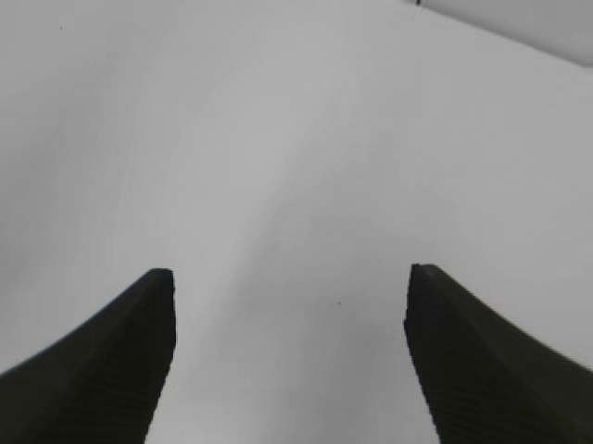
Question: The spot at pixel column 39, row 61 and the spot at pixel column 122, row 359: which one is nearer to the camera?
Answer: spot at pixel column 122, row 359

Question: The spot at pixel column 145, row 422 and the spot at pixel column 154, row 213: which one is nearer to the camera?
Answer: spot at pixel column 145, row 422

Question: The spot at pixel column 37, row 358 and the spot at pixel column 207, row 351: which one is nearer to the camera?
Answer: spot at pixel column 37, row 358

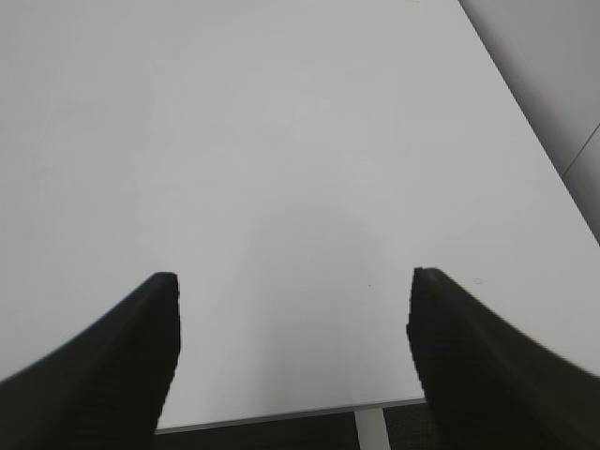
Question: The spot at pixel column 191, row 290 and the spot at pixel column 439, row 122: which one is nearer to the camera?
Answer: spot at pixel column 191, row 290

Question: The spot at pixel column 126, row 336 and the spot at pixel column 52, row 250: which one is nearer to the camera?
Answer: spot at pixel column 126, row 336

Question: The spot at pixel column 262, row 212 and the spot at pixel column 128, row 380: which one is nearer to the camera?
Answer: spot at pixel column 128, row 380

